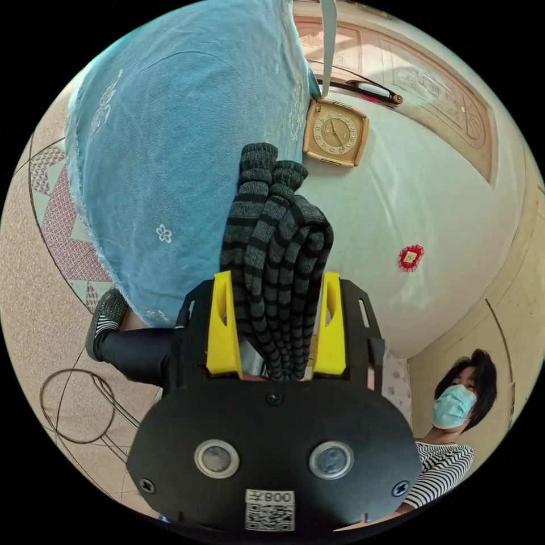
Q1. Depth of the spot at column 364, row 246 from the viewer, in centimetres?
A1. 161.7 cm

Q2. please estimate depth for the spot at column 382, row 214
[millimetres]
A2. 1315 mm

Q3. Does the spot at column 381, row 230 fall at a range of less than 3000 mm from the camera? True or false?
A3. True

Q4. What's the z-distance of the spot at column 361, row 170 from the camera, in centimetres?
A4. 112.1 cm

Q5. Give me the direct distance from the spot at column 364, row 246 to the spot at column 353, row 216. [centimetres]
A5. 38.6 cm

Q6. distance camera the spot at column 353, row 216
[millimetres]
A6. 1445 mm

